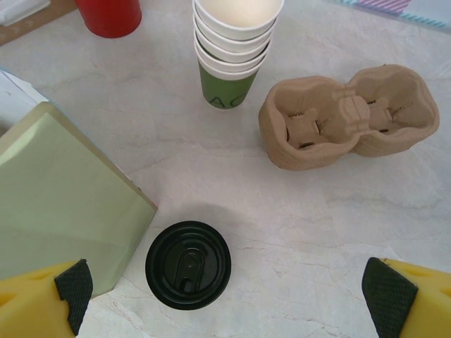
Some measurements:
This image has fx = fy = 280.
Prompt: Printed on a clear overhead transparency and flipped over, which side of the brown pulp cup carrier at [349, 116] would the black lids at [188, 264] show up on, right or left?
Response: Right

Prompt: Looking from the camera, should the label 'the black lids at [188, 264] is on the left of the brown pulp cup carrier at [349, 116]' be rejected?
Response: No

